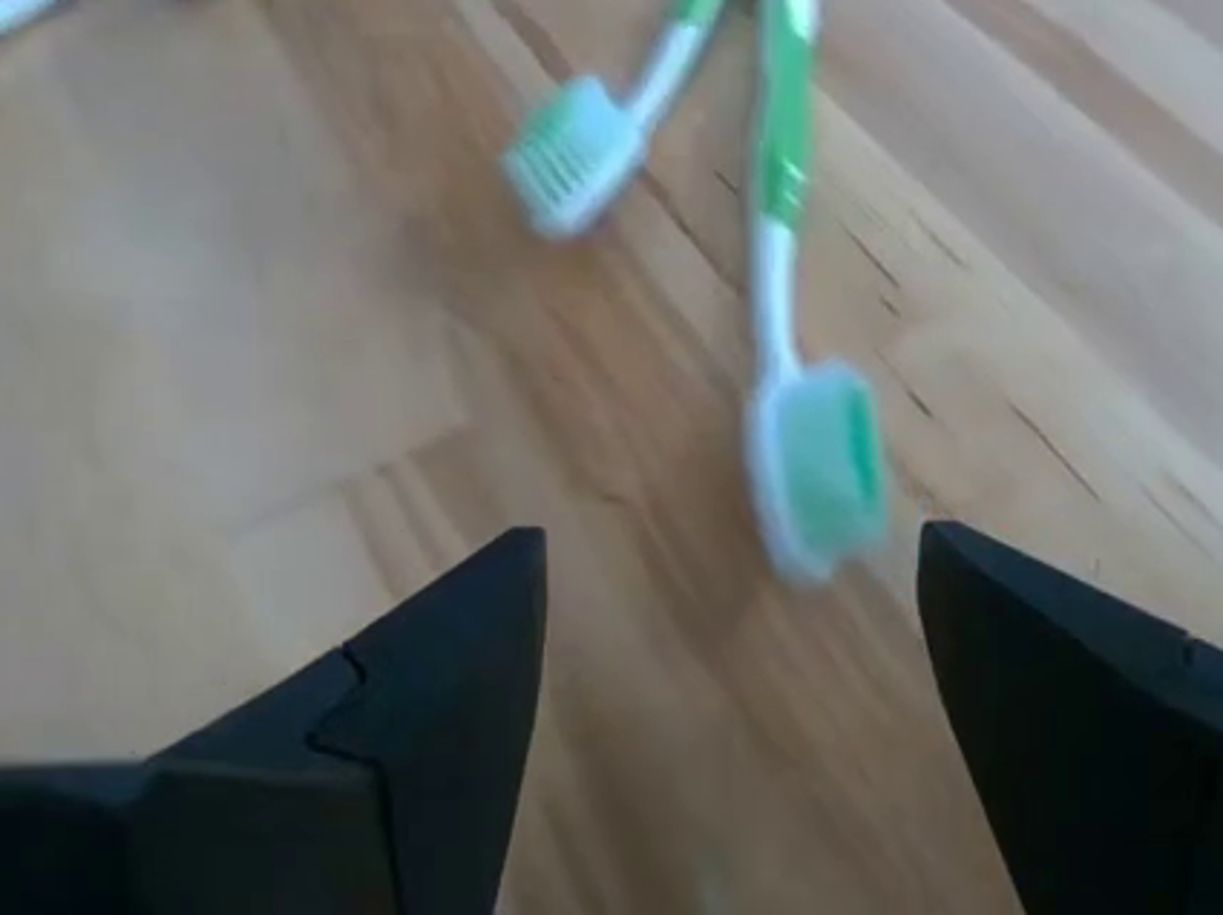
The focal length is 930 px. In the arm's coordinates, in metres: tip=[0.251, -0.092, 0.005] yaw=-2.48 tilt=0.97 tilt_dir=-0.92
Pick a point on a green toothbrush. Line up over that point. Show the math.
Green toothbrush: pixel (810, 430)
Spot straight below the gripper: (737, 614)
Gap right in the picture ≈ 0.010 m
Gap up in the picture ≈ 0.023 m
Picture right, in the arm's axes = (cos(yaw), sin(yaw)) = (cos(-2.48), sin(-2.48)) = (-0.789, -0.614)
Picture up, in the arm's axes = (-sin(yaw), cos(yaw)) = (0.614, -0.789)
Move = gap right * picture right + gap up * picture up = 0.010 * (-0.789, -0.614) + 0.023 * (0.614, -0.789) = (0.006, -0.024) m
New position = tip + move = (0.251, -0.092) + (0.006, -0.024) = (0.257, -0.116) m
Distance to move = sqrt(0.006^2 + (-0.024)^2) = 0.025 m
Already lined up (within 0.02 m)? 0.025 >= 0.02, so no
